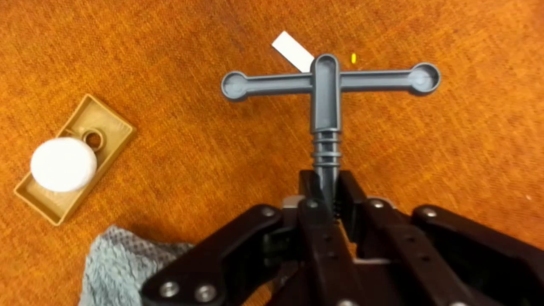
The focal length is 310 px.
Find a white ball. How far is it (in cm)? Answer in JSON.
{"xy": [63, 162], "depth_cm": 18.8}
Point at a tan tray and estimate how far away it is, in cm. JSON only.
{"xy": [95, 123], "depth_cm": 21.6}
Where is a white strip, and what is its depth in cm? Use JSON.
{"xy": [286, 45], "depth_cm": 21.1}
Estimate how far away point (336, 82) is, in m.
0.15
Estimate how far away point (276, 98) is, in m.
0.21
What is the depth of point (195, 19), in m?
0.21
